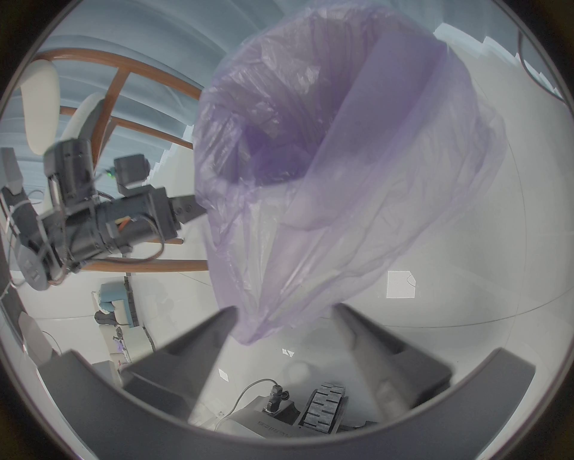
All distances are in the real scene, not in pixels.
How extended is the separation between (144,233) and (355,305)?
348mm

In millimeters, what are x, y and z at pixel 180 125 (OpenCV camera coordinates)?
(-546, -534, 602)

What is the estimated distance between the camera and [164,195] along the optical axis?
0.414 feet

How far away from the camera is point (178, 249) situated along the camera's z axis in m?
0.664

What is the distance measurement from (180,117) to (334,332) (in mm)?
979

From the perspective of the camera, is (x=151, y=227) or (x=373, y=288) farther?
(x=373, y=288)

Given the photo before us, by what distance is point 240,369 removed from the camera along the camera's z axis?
423 millimetres

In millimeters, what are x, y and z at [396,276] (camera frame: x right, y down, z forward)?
(193, 81, 231)

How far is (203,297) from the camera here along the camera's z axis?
543 mm

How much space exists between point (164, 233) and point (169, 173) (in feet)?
3.076

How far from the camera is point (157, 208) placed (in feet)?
0.411

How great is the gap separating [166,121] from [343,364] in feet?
3.692

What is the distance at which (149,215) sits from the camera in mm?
130

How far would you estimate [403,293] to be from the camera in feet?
0.727

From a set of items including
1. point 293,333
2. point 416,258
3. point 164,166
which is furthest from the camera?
point 164,166

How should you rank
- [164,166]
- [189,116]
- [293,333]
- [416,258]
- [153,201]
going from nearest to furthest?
[153,201]
[416,258]
[293,333]
[189,116]
[164,166]

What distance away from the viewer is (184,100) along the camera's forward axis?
0.450 m

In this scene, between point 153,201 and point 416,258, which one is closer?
point 153,201

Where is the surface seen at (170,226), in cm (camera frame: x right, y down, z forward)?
(-11.9, -0.4, 13.6)

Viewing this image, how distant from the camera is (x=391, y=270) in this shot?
23.6cm

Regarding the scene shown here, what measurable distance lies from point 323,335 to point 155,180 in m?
1.411

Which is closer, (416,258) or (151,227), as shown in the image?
(151,227)

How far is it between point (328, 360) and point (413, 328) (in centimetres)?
19.8
